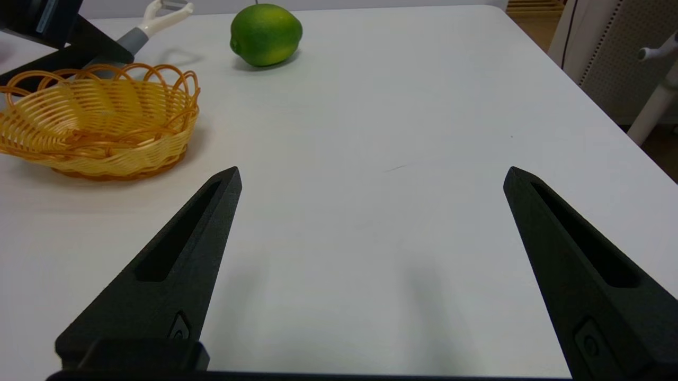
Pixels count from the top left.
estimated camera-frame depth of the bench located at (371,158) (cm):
29.8
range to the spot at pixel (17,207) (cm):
26.6
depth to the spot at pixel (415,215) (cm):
24.8
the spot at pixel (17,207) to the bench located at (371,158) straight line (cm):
28.4
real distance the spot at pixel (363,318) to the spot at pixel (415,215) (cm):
8.7
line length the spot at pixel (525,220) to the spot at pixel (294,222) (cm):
16.3
